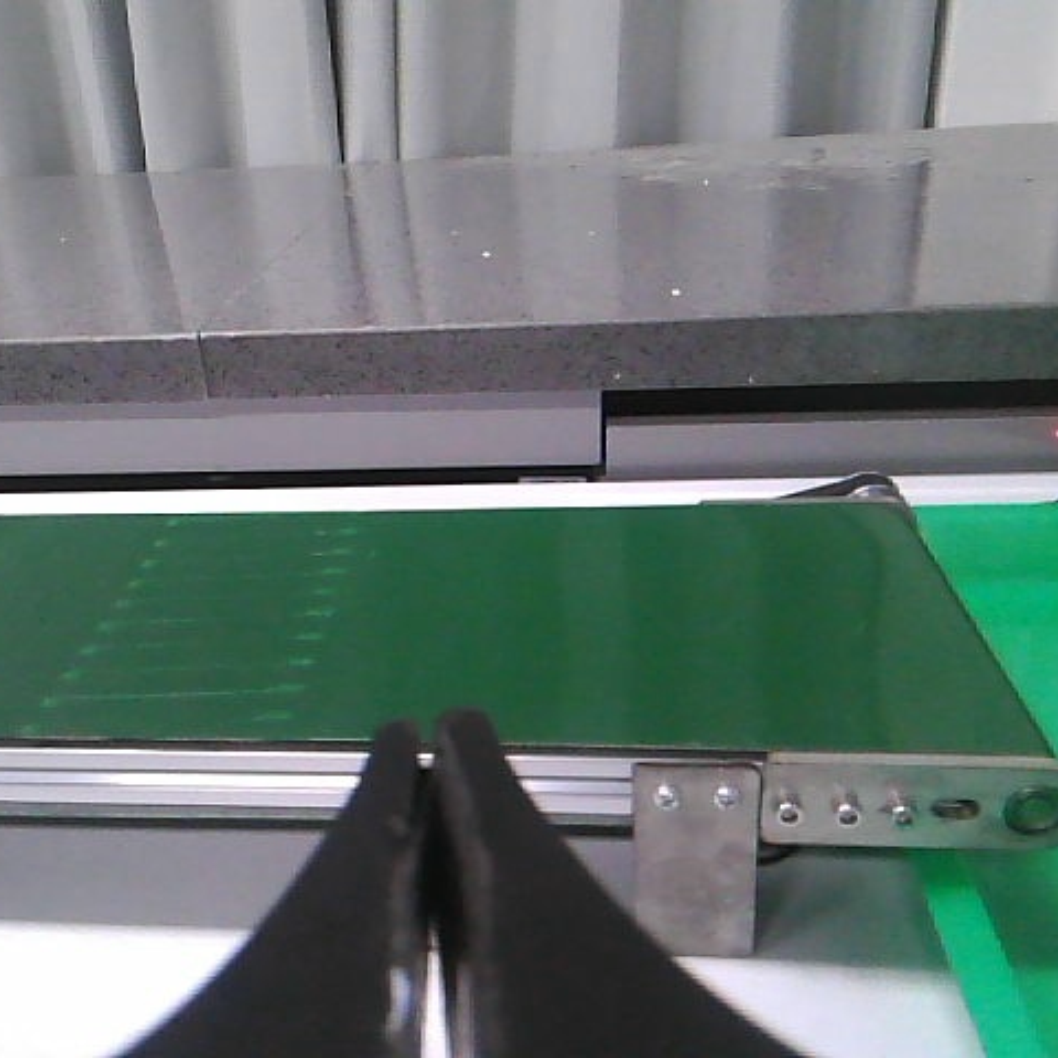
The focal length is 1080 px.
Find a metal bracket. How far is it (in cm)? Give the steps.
Position in the image: (695, 805)
Opposite edges: (635, 858), (754, 858)
Span in pixels = 754 - 635 = 119 px
Real span ~ 3.1 cm
Depth = focal length * real span / span in pixels = 1080 * 3.1 / 119 = 28.1 cm
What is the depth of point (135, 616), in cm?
37.5
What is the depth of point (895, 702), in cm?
29.8
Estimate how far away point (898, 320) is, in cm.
53.9
